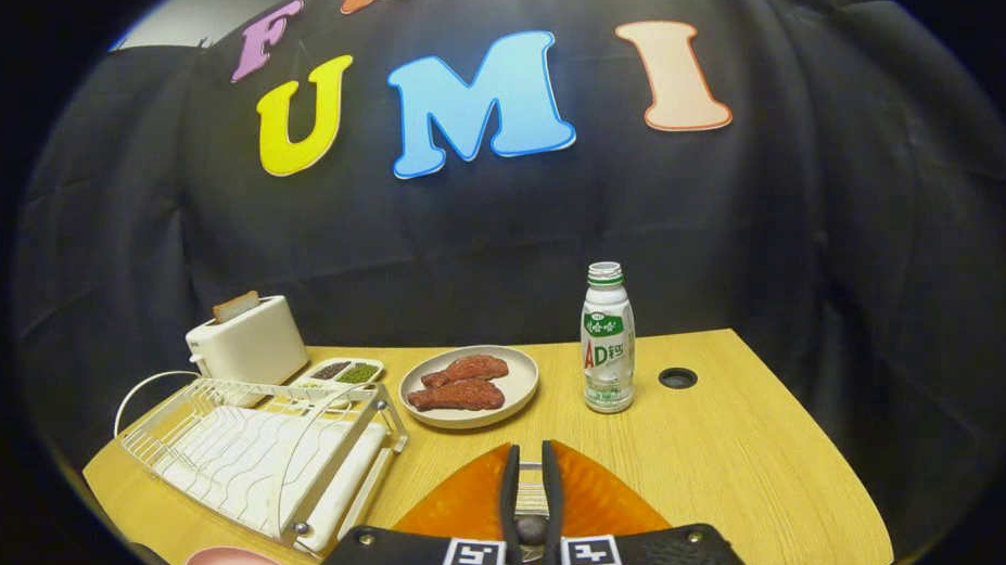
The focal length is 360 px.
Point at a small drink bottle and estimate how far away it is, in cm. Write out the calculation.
Pixel: (609, 338)
Edge pixels: (581, 337), (635, 337)
Apparent span = 635 − 581 = 54 px
Actual span ≈ 5.9 cm
Depth = focal length × actual span / apparent span = 360 × 5.9 / 54 = 39.3 cm
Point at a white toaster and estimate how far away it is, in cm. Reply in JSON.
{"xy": [247, 338], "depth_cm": 45.1}
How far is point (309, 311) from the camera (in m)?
0.69
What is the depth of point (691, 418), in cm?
36.7
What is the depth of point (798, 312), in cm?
57.7
